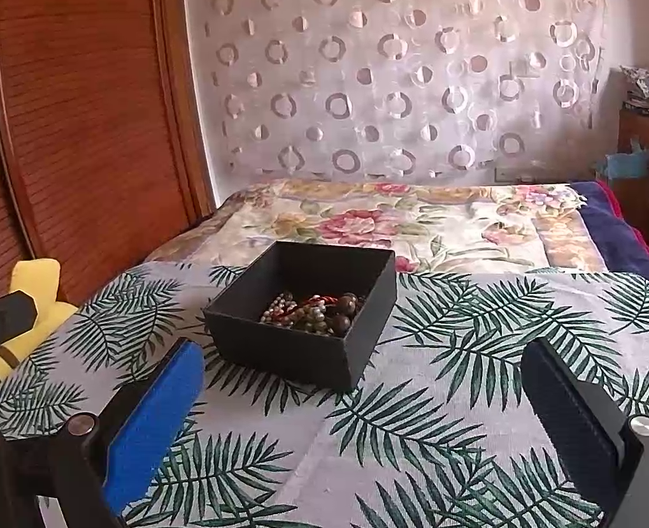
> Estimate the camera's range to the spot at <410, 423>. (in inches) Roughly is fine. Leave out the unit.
10
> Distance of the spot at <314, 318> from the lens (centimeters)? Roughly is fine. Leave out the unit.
32
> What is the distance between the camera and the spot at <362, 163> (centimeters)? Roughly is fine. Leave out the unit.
216
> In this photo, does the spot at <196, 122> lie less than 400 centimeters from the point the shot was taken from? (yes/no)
Yes.
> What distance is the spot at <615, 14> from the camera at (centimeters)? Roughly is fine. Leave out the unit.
132
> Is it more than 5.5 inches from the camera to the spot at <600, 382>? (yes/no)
Yes.
